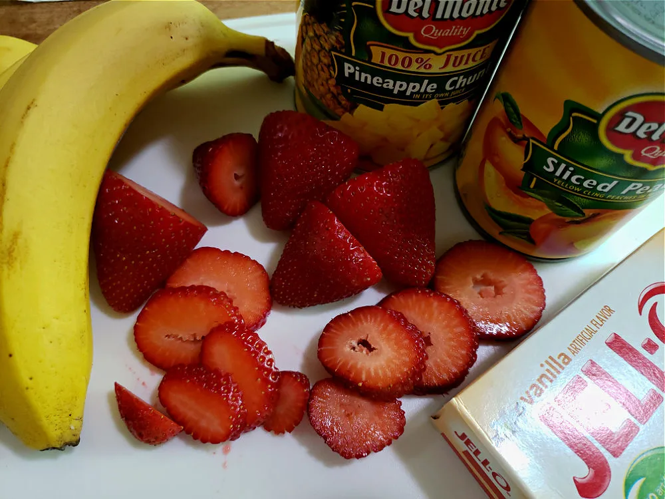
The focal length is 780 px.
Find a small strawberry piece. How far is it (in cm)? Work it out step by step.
Location: (137, 240)
Edges: (135, 309), (139, 185)
Apparent size = √((139 − 135)² + (309 − 185)²) = 124 px
True size ≈ 4.2 cm
Distance = focal length × true size ÷ apparent size = 780 × 4.2 ÷ 124 = 26.4 cm
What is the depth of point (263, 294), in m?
0.276
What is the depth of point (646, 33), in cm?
21.0
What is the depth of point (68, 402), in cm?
23.6
